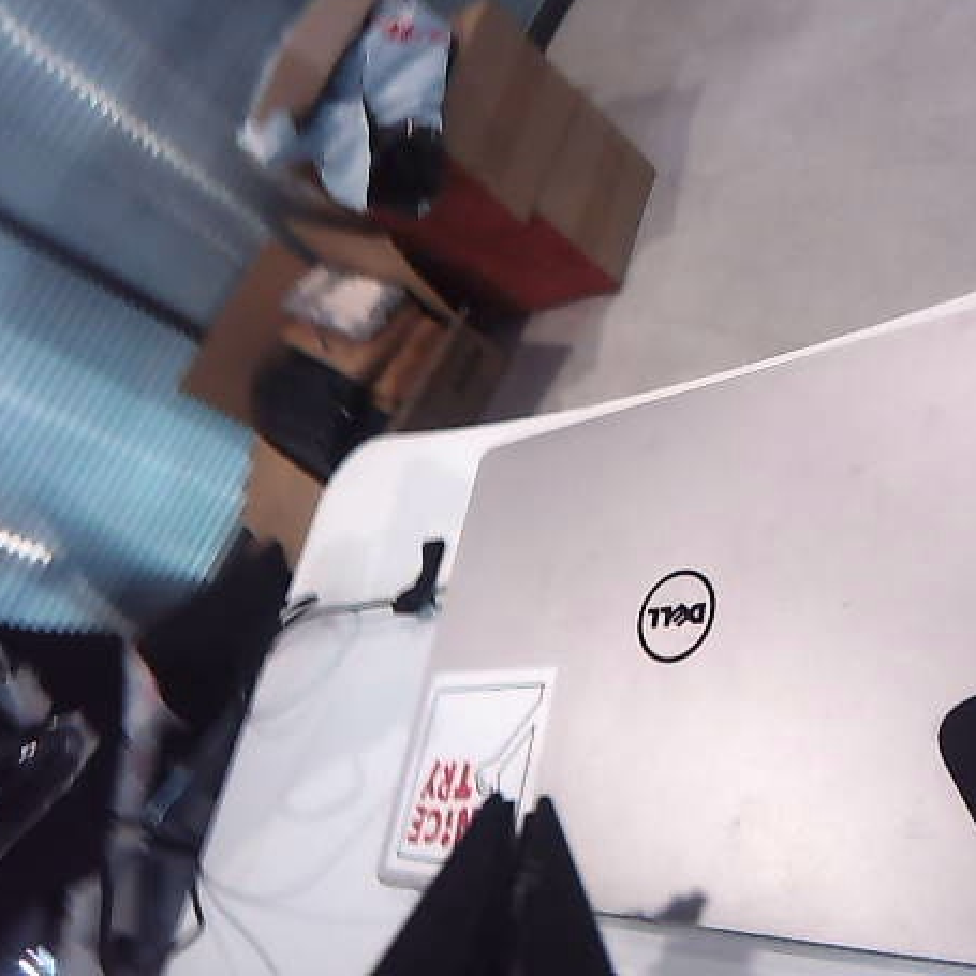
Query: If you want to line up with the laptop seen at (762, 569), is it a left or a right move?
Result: Right
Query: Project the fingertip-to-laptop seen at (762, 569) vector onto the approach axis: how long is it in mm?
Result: ~244 mm
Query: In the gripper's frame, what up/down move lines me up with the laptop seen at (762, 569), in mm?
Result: 157 mm down
